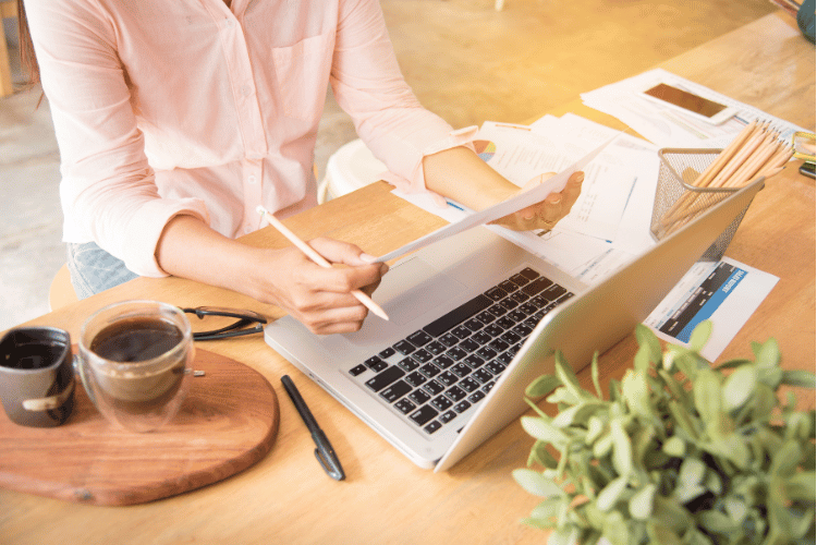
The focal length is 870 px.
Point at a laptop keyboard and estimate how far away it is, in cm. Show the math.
Position in the image: (460, 352)
Opposite edges: (388, 402), (558, 285)
Apparent span = sqrt((558 - 388)^2 + (402 - 285)^2) = 206 px
Real span ≈ 14.9 cm
Distance = focal length * real span / apparent span = 870 * 14.9 / 206 = 62.9 cm
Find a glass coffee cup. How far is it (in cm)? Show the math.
Position in the image: (136, 362)
Opposite edges: (135, 301), (137, 431)
Apparent span = sqrt((137 - 135)^2 + (431 - 301)^2) = 130 px
Real span ≈ 8.0 cm
Distance = focal length * real span / apparent span = 870 * 8.0 / 130 = 53.5 cm
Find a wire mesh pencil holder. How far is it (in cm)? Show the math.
Position in the image: (687, 196)
Opposite edges: (671, 148), (711, 261)
Apparent span = sqrt((711 - 671)^2 + (261 - 148)^2) = 120 px
Real span ≈ 10.9 cm
Distance = focal length * real span / apparent span = 870 * 10.9 / 120 = 79.0 cm
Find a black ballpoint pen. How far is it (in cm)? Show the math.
Position in the image: (316, 433)
Opposite edges: (284, 375), (340, 480)
Apparent span = sqrt((340 - 284)^2 + (480 - 375)^2) = 119 px
Real span ≈ 7.7 cm
Distance = focal length * real span / apparent span = 870 * 7.7 / 119 = 56.3 cm
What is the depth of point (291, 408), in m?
0.597
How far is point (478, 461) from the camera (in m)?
0.576
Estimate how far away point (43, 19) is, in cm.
70.2
